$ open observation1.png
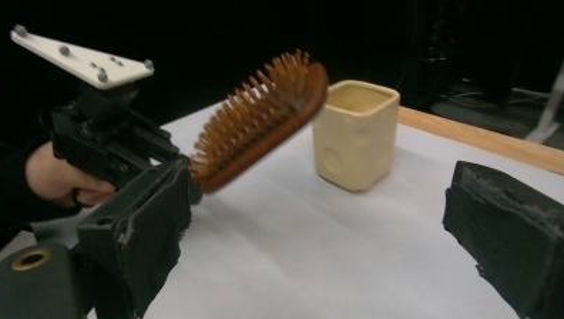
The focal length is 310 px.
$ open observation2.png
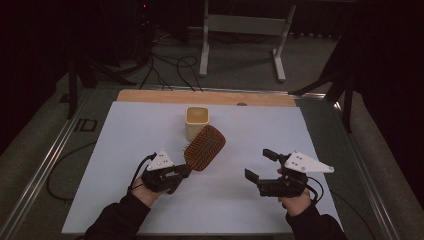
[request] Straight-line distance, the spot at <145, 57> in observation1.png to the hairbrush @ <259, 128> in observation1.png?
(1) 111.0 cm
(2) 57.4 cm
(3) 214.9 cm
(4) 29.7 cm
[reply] (1) 111.0 cm
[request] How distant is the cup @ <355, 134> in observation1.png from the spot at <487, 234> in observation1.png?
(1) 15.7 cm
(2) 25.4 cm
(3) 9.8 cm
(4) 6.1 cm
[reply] (2) 25.4 cm
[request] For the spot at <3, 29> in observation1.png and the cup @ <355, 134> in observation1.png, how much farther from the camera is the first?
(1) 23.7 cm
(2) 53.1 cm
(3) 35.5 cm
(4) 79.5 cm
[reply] (2) 53.1 cm
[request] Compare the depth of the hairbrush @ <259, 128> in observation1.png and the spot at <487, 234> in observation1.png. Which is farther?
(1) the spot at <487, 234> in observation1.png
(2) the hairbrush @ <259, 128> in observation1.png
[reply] (2) the hairbrush @ <259, 128> in observation1.png
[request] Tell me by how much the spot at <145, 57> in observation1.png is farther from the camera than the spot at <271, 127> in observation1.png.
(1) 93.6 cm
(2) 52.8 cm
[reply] (1) 93.6 cm
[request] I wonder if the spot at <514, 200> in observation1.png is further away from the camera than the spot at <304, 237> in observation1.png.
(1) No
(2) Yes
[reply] (1) No
